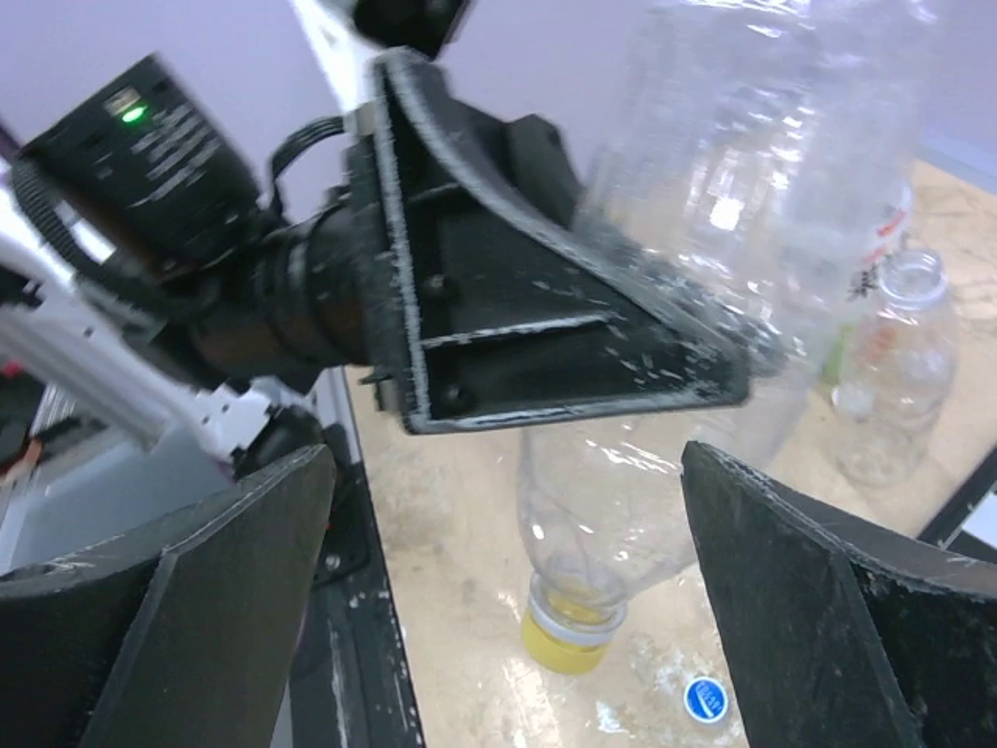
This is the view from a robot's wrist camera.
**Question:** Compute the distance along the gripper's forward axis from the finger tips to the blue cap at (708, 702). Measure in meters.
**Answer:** About 0.016 meters along the axis.

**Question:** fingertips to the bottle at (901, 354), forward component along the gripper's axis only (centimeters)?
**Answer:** Approximately 16.3 centimeters.

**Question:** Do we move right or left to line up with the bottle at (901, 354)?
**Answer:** Should be right.

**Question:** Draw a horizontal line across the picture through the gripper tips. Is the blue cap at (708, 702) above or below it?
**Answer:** The blue cap at (708, 702) appears below the gripper tips in the picture.

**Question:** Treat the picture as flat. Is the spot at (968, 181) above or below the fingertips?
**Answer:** The spot at (968, 181) appears above the fingertips in the picture.

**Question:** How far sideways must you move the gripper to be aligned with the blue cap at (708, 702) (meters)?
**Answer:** Should be 0.135 meters to the right.

